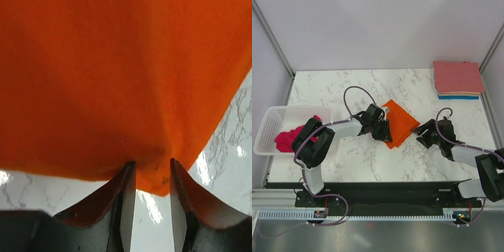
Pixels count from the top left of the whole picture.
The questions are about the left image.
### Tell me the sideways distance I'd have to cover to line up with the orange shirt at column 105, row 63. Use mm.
Left by 23 mm.

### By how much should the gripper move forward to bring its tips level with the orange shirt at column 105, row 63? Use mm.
28 mm.

